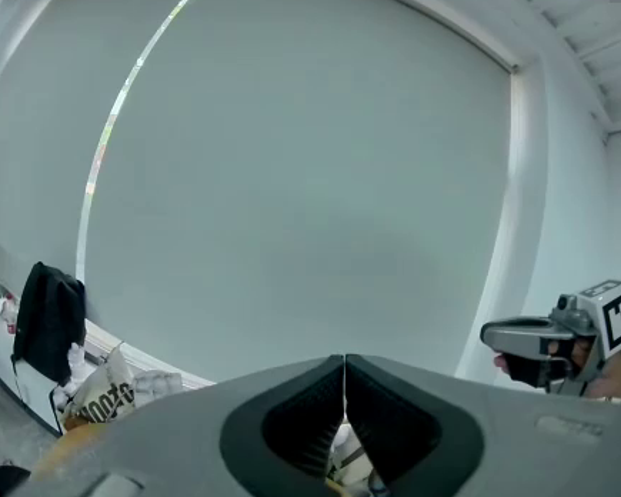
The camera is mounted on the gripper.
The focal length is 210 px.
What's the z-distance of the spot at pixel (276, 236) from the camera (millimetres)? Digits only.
763
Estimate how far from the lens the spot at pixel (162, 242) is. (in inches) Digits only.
29.9
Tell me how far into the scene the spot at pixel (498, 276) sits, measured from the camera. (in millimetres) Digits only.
723
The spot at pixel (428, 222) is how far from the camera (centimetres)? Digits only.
76.3
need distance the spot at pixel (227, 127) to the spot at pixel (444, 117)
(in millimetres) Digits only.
914
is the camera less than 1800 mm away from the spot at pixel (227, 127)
Yes
